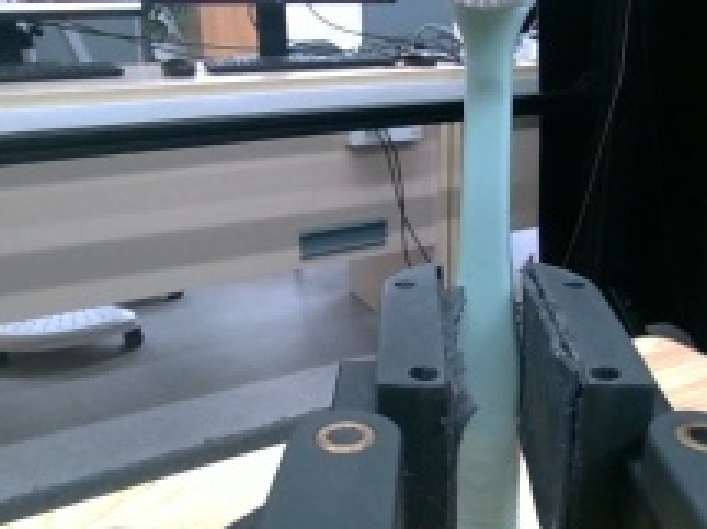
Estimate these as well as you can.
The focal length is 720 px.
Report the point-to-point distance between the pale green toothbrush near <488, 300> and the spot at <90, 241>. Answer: around 1.38 m
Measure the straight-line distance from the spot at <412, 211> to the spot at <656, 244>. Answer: around 0.54 m
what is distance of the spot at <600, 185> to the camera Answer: around 1.37 m
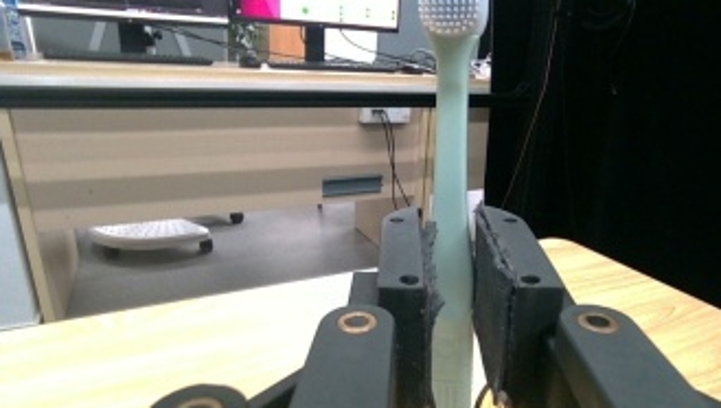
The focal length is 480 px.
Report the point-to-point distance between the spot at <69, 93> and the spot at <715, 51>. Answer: around 1.36 m
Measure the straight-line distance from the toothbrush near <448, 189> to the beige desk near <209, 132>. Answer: around 1.34 m
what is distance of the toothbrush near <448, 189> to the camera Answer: around 0.10 m
